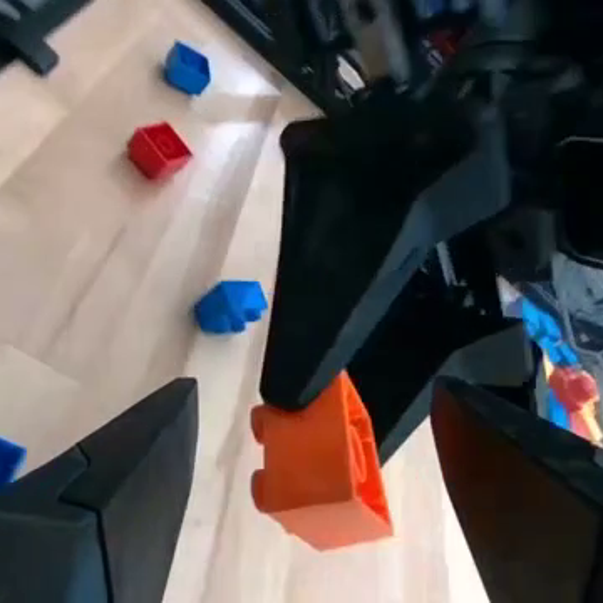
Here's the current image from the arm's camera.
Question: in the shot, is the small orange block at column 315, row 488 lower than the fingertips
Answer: yes

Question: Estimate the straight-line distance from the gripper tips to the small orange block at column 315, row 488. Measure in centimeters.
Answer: 1.9 cm

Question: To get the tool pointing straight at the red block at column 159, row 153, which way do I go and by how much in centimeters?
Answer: 7.8 cm to the left, then 2.2 cm up

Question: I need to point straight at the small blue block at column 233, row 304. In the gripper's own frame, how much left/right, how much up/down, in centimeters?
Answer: 2.6 cm to the left, then 6.2 cm down

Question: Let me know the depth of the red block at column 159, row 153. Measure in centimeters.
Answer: 37.3 cm

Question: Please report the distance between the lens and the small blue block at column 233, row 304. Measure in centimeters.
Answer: 33.5 cm

